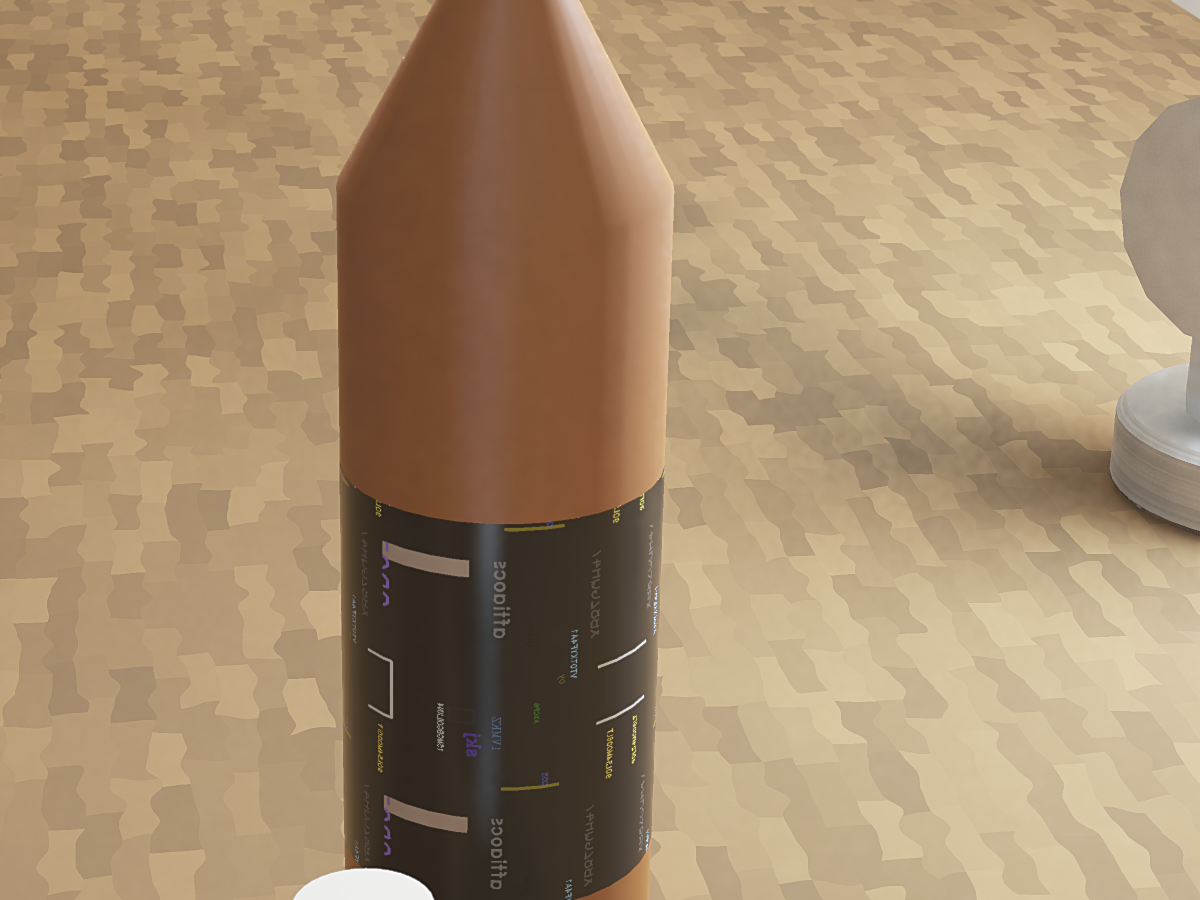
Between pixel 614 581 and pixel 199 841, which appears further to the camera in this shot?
pixel 199 841

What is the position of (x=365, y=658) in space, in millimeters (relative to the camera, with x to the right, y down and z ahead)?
(-63, 56, 736)

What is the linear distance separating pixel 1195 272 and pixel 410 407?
470 mm

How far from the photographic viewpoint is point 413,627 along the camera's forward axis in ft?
2.360

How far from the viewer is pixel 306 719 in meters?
0.929

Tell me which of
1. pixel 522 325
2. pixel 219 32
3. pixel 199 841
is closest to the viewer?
pixel 522 325

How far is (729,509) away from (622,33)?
2.621 ft

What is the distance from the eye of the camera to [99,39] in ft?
5.875

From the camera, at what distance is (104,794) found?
878mm

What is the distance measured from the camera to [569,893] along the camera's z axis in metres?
0.750

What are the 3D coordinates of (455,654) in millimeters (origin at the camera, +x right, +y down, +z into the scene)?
(-38, 54, 717)

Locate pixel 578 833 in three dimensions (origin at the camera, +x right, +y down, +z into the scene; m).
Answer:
(-0.006, 0.104, 0.744)

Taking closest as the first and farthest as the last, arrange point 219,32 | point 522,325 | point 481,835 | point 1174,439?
point 522,325 < point 481,835 < point 1174,439 < point 219,32

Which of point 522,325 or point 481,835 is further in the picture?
point 481,835

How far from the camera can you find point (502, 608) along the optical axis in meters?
0.711

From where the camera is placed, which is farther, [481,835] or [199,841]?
[199,841]

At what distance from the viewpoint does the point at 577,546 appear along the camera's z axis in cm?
71.0

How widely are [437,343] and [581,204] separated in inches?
1.98

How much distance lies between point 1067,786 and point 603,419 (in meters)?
0.277

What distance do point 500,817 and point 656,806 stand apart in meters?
0.153

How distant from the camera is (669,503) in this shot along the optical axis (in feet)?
3.632

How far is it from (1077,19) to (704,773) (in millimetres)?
1129

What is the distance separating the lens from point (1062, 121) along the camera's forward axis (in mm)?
1661
